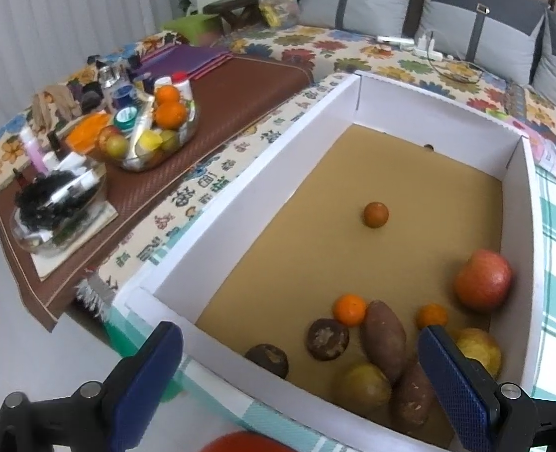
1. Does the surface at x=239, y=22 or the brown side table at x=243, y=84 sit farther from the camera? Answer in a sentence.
It's the surface at x=239, y=22.
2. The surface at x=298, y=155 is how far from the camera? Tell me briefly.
38.1cm or so.
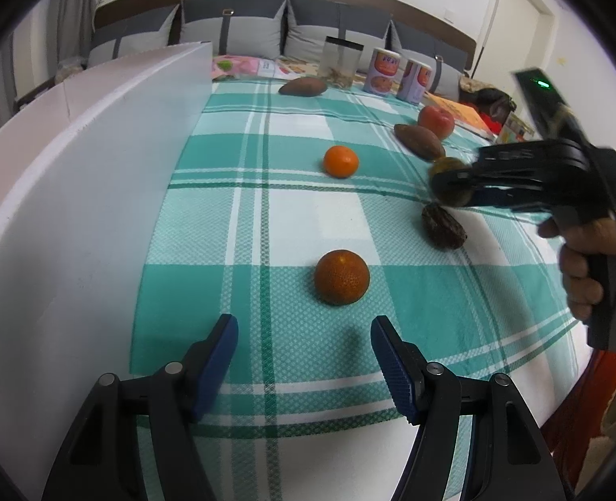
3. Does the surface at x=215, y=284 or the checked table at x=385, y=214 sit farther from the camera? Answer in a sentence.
It's the checked table at x=385, y=214.
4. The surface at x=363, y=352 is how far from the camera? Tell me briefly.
12.6cm or so.
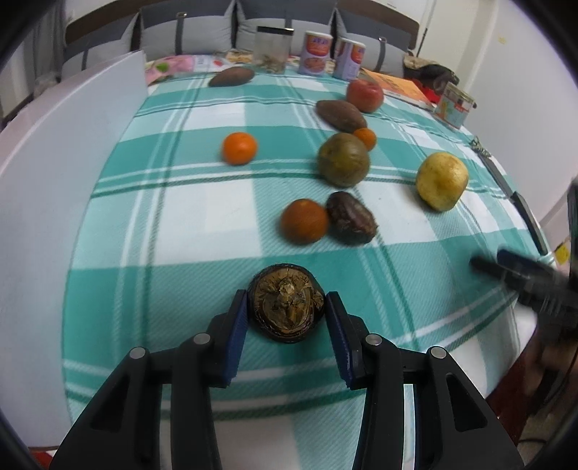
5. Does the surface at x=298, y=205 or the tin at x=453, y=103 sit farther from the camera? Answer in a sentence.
It's the tin at x=453, y=103.
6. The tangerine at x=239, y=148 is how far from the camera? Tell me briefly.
18.2cm or so.
